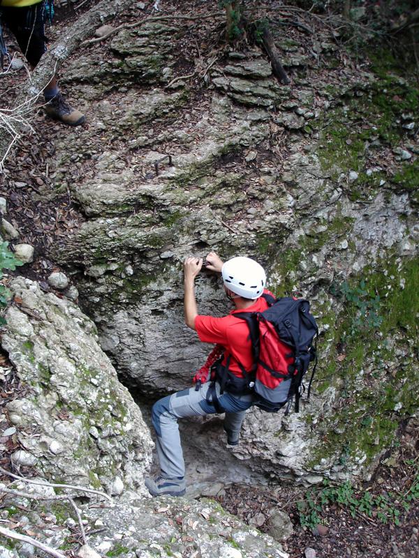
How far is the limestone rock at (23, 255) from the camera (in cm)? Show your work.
Edges: (14, 253), (34, 253)
True span ≈ 18.7 cm
Span in the image = 34 − 14 = 20 px
Focal length ≈ 470 px
Distance = focal length × true span ÷ span in the image = 470 × 18.7 ÷ 20 = 439.4 cm
